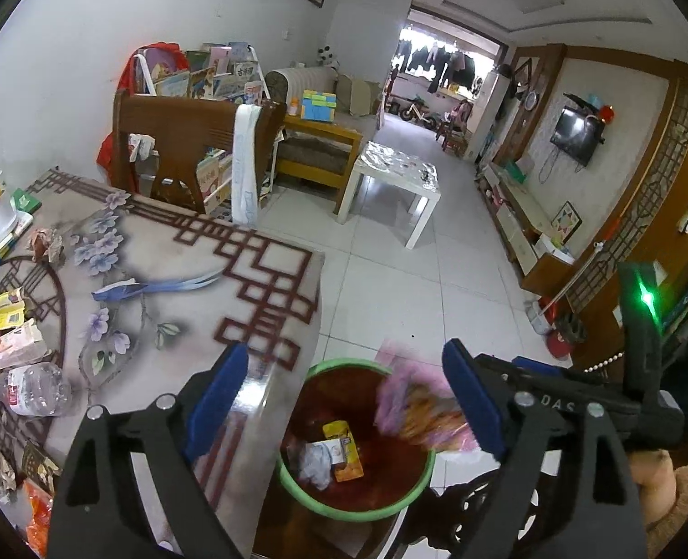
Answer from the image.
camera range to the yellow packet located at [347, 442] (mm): 498
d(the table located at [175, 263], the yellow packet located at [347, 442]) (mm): 455
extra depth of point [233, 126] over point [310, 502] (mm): 131
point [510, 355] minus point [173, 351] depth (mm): 1142
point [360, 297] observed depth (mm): 1454
